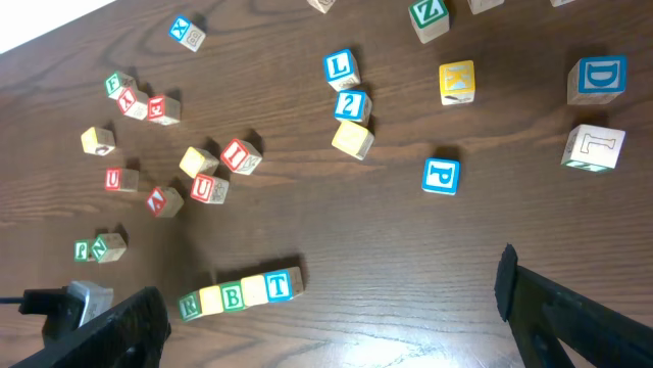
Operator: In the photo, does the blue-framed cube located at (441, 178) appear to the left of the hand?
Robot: Nope.
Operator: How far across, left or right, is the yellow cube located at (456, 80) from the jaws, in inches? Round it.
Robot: 5 inches to the right.
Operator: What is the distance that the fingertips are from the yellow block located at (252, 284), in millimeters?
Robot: Approximately 290 millimeters.
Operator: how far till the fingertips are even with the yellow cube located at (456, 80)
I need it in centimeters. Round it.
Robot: Approximately 25 centimeters.
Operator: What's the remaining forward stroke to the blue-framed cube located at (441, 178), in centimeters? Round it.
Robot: Approximately 21 centimeters.
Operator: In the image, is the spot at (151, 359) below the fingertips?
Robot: Yep.
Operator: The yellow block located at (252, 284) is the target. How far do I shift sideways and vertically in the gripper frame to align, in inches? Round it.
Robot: 3 inches to the left, then 7 inches down.
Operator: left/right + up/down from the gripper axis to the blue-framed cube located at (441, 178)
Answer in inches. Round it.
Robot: 4 inches to the right, then 2 inches down.
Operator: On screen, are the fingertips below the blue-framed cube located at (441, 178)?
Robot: Yep.
